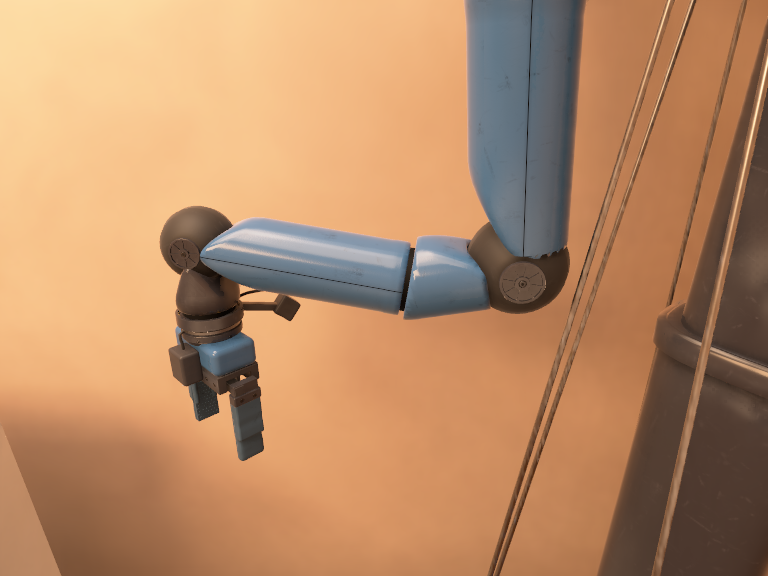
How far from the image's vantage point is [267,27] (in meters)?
0.719

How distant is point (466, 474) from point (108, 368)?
68.9 cm

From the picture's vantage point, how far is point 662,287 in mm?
848

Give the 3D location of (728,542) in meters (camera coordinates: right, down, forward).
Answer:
(0.357, 0.264, 0.568)

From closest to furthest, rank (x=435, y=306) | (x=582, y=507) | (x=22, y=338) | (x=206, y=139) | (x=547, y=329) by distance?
(x=435, y=306) → (x=206, y=139) → (x=547, y=329) → (x=22, y=338) → (x=582, y=507)

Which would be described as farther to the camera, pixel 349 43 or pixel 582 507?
pixel 582 507

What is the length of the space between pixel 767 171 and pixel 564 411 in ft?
1.961

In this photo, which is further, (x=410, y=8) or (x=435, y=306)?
(x=410, y=8)

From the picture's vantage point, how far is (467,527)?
1106 mm

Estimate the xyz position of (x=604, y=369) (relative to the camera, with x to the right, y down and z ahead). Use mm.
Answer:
(371, 137, 920)

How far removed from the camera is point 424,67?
2.391 feet

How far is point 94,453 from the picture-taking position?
3.540ft

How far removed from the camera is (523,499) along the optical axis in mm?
662

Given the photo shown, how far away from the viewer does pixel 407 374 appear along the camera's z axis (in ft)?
3.115

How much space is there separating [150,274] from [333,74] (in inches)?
17.28

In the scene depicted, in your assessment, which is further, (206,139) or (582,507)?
(582,507)

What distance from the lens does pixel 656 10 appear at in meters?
0.683

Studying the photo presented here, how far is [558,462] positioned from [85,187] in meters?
0.932

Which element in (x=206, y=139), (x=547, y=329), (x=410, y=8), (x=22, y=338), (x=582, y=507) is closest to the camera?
(x=410, y=8)

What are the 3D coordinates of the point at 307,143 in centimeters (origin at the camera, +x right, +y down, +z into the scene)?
(-11.0, -20.7, 78.3)

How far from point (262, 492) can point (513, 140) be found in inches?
35.95

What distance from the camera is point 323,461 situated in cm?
105.1

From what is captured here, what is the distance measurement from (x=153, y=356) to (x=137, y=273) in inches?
6.36
